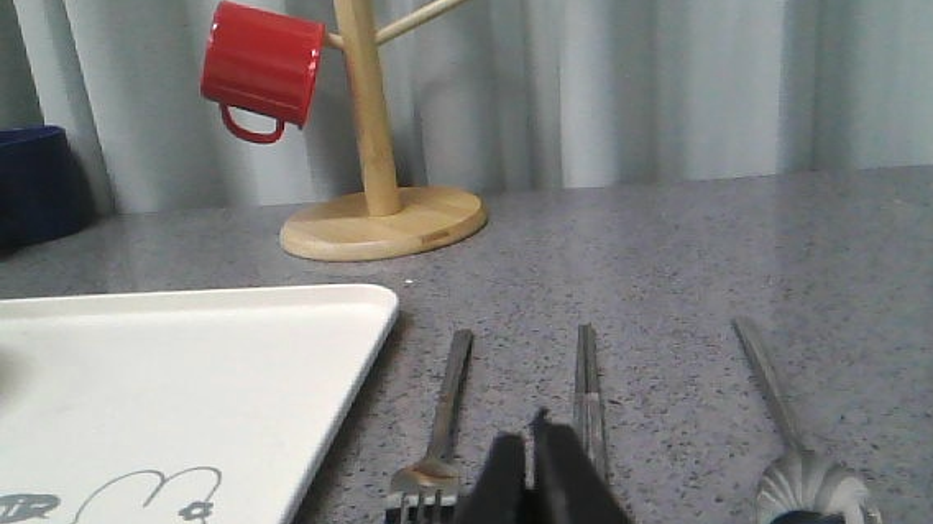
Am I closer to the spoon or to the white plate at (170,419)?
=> spoon
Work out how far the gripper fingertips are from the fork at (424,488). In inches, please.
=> 6.2
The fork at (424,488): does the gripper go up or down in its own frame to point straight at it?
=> down
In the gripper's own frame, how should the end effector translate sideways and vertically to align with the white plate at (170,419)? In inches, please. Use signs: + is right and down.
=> [-6.2, 4.5]
